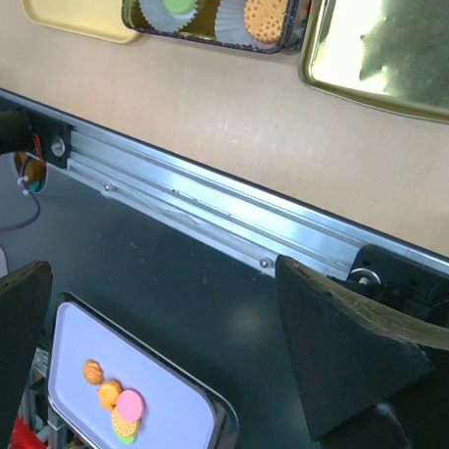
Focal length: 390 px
the depth move for the lid at pixel [394, 44] to reach the yellow tray at pixel [82, 7], relative to the camera, is farther
In this photo, the way the yellow tray at pixel [82, 7] must go, left or right, to reach the lid at pixel [394, 44] is right.
